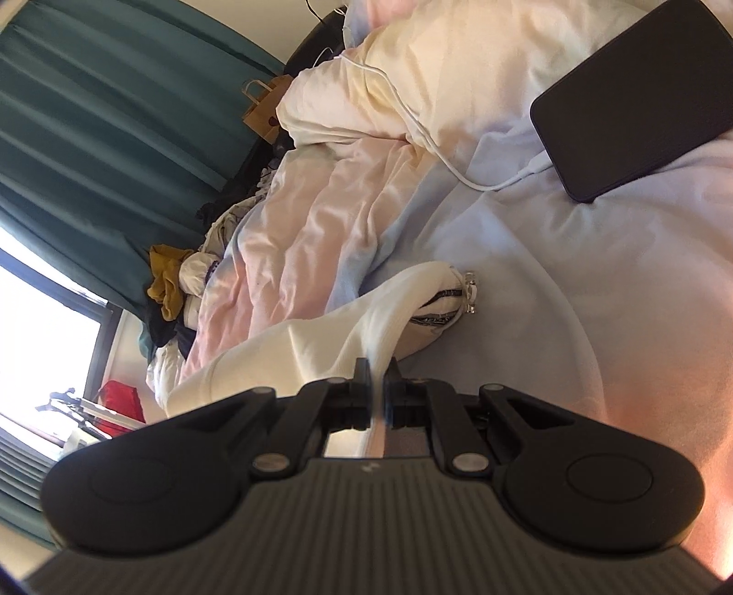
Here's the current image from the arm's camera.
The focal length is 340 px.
Measure how far pixel (618, 259) and the black phone at (637, 100) are from each other. Answer in centimeters. Number only.
=> 8.8
Quick one: pixel (93, 329) or pixel (645, 201), which is farther out from the camera?
=> pixel (93, 329)
is there a paper bag here
Write 1 for yes and 0 for no.
=> 1
